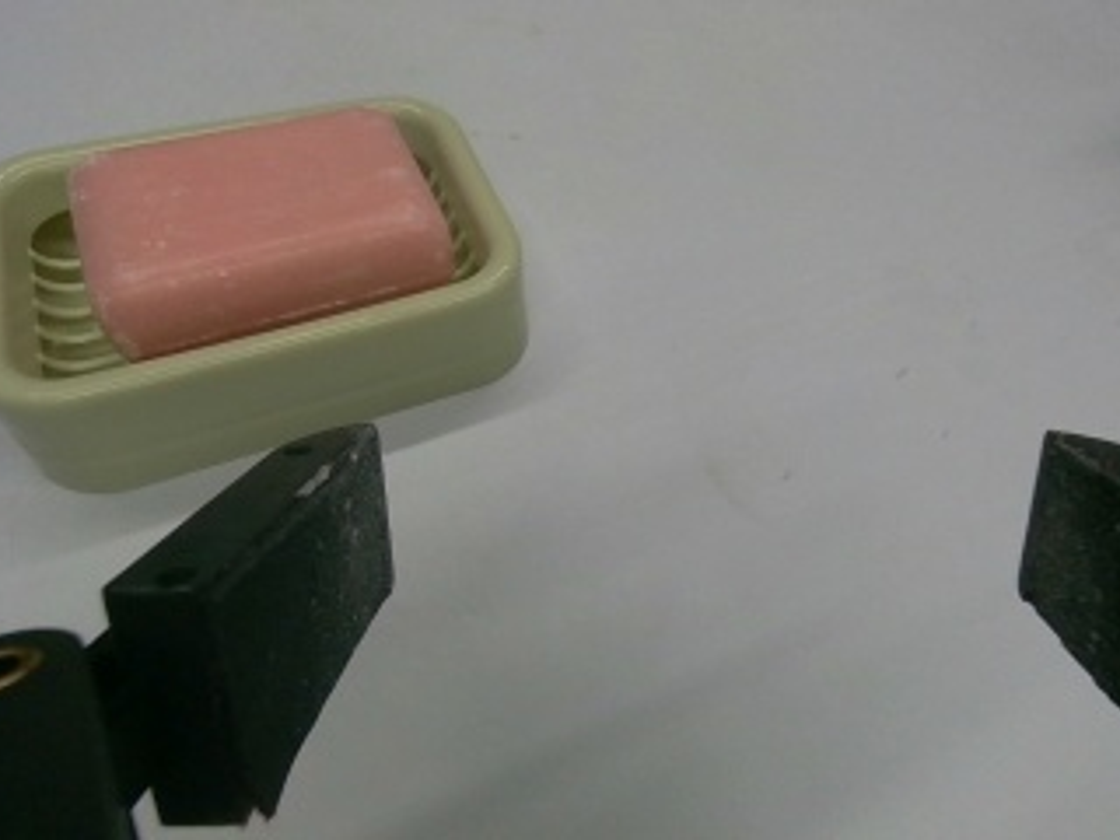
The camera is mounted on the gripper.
the pink soap seen at <246, 218> size along longest axis (mm): 74
depth of the dish seen at <243, 393> (mm): 170
